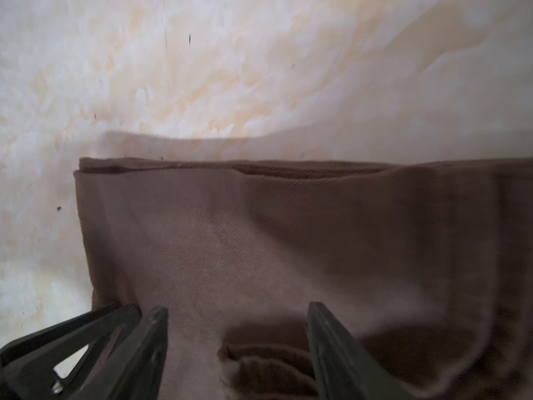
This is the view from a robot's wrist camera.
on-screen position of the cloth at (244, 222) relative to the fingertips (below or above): above
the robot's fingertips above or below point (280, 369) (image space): above
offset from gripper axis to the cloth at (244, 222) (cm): 0.5 right; 0.8 up
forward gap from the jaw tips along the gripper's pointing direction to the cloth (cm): 6.2
